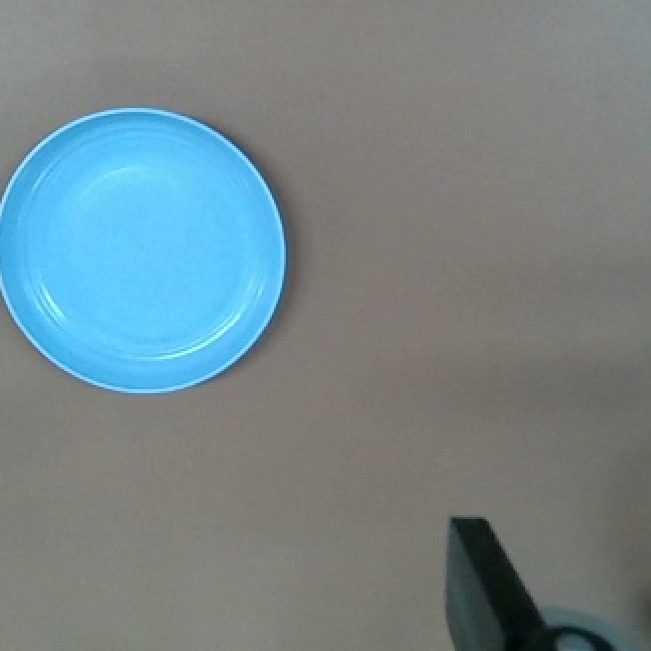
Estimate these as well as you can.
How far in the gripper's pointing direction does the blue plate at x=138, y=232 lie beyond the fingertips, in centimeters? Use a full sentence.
Along where the gripper points, the separation between its tips and the blue plate at x=138, y=232 is 38.9 centimeters.
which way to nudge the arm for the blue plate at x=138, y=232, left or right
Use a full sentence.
To bring the tool in line with the blue plate at x=138, y=232, nudge it left.
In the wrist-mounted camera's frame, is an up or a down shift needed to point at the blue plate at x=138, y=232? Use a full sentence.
To face the blue plate at x=138, y=232 head-on, the arm should shift in its camera frame up.
